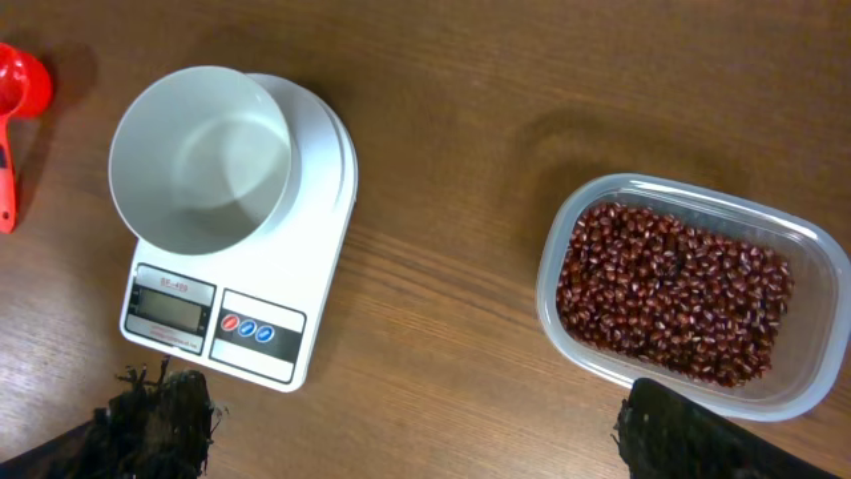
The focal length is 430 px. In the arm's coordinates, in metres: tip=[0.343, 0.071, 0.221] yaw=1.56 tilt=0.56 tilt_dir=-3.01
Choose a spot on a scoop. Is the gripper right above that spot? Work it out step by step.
Scoop: pixel (24, 79)
Going straight down, the gripper lands at: (450, 323)
Error right in the image: about -0.347 m
Error up in the image: about 0.194 m
Image right, in the arm's axes = (cos(yaw), sin(yaw)) = (cos(1.56), sin(1.56)) = (0.011, 1.000)
Image up, in the arm's axes = (-sin(yaw), cos(yaw)) = (-1.000, 0.011)
Move = error right * image right + error up * image up = -0.347 * (0.011, 1.000) + 0.194 * (-1.000, 0.011) = (-0.198, -0.345) m
Target = tip + move = (0.343, 0.071) + (-0.198, -0.345) = (0.145, -0.274) m
Distance to move = sqrt((-0.198)^2 + (-0.345)^2) = 0.398 m
Lined up (within 0.02 m)? 0.398 >= 0.02, so no
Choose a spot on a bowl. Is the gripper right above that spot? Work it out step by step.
Bowl: pixel (202, 145)
Going straight down, the gripper lands at: (450, 323)
Error right in the image: about -0.177 m
Error up in the image: about 0.127 m
Image right, in the arm's axes = (cos(yaw), sin(yaw)) = (cos(1.56), sin(1.56)) = (0.011, 1.000)
Image up, in the arm's axes = (-sin(yaw), cos(yaw)) = (-1.000, 0.011)
Move = error right * image right + error up * image up = -0.177 * (0.011, 1.000) + 0.127 * (-1.000, 0.011) = (-0.129, -0.176) m
Target = tip + move = (0.343, 0.071) + (-0.129, -0.176) = (0.214, -0.105) m
Distance to move = sqrt((-0.129)^2 + (-0.176)^2) = 0.218 m
Lined up (within 0.02 m)? 0.218 >= 0.02, so no
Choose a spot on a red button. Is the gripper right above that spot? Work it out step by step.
Red button: pixel (232, 319)
Going straight down, the gripper lands at: (450, 323)
Error right in the image: about -0.161 m
Error up in the image: about 0.001 m
Image right, in the arm's axes = (cos(yaw), sin(yaw)) = (cos(1.56), sin(1.56)) = (0.011, 1.000)
Image up, in the arm's axes = (-sin(yaw), cos(yaw)) = (-1.000, 0.011)
Move = error right * image right + error up * image up = -0.161 * (0.011, 1.000) + 0.001 * (-1.000, 0.011) = (-0.003, -0.161) m
Target = tip + move = (0.343, 0.071) + (-0.003, -0.161) = (0.340, -0.090) m
Distance to move = sqrt((-0.003)^2 + (-0.161)^2) = 0.161 m
Lined up (within 0.02 m)? 0.161 >= 0.02, so no
